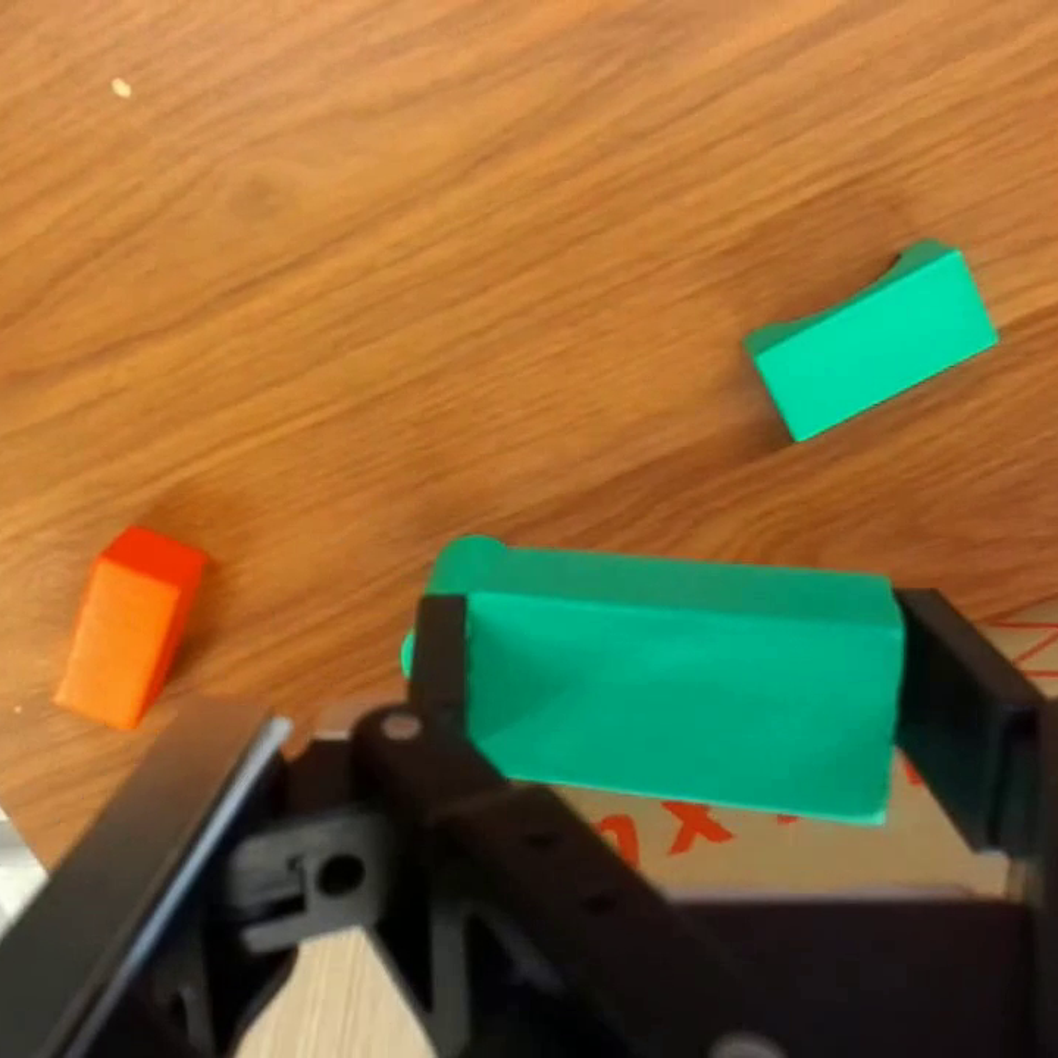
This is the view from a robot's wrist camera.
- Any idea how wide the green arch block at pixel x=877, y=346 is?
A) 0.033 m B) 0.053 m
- A
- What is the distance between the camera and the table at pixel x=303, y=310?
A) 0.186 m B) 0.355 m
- B
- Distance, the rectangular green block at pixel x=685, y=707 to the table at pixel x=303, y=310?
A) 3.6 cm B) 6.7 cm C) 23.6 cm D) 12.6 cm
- C
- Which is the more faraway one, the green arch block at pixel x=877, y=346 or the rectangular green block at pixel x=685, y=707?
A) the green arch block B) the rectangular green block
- A
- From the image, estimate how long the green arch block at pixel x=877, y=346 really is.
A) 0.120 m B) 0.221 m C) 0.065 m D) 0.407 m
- C
